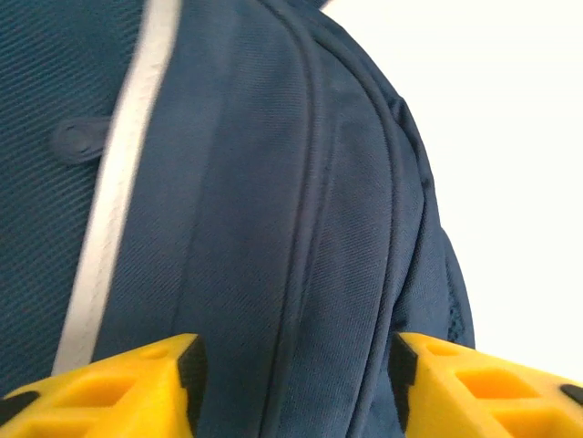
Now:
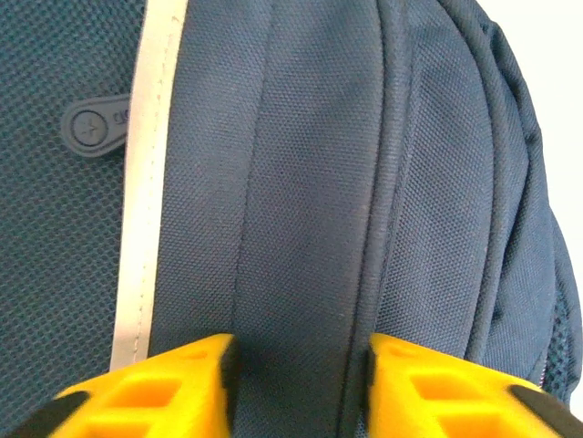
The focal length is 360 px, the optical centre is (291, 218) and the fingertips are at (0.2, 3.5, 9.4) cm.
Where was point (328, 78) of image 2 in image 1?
[268, 118]
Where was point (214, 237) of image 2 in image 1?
[167, 236]
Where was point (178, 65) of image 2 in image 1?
[153, 99]
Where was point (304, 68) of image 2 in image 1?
[251, 110]
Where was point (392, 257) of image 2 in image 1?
[315, 263]
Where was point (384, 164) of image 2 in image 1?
[309, 182]
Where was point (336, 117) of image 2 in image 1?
[272, 145]
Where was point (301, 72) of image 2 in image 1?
[248, 112]
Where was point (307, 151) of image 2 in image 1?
[249, 170]
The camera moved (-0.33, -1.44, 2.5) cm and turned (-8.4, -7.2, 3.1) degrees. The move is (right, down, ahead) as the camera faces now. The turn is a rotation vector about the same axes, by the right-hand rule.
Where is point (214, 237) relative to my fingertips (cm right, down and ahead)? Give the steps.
Match in image 1: (167, 236)
Lens distortion: small
With the camera's turn undone = (167, 236) rotated by (8.4, 7.2, -3.1) degrees = (215, 189)
Disparity in y = 189 - 237 = -48 px
Pixels from centre = 189 - 218 = -29 px
Depth = (focal length * move down - pixels from centre * move ahead) / disparity = (360 * (-1.44) - (-29) * 2.5) / (-48) = (-518.4 - (-72.5)) / (-48) = -445.9 / (-48) = 9.3 cm
Right of the camera = (x - centre x) * depth / focal length = (214 - 291) * 9.3 / 360 = -2.0 cm
Down from the camera = (y - centre y) * depth / focal length = (237 - 218) * 9.3 / 360 = 0.5 cm
From the fingertips = (right, down, depth) - fingertips = (-2.0, 0.5, 9.3) - (0.2, 3.5, 9.4) = (-2.2, -3.0, -0.1) cm
Is that point where the fingertips would close? no
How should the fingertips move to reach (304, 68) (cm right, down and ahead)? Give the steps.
Match in image 1: (251, 110)
Lens distortion: small, but the point shifts too little to triangulate reliably
Estimated depth: about 8.4 cm
Right of the camera = (x - centre x) * depth / focal length = (304 - 291) * 8.4 / 360 = 0.3 cm
Down from the camera = (y - centre y) * depth / focal length = (68 - 218) * 8.4 / 360 = -3.5 cm
From the fingertips = (right, down, depth) - fingertips = (0.3, -3.5, 8.4) - (0.2, 3.5, 9.4) = (0.1, -7.0, -1.0) cm
Is that point where the fingertips would close? no
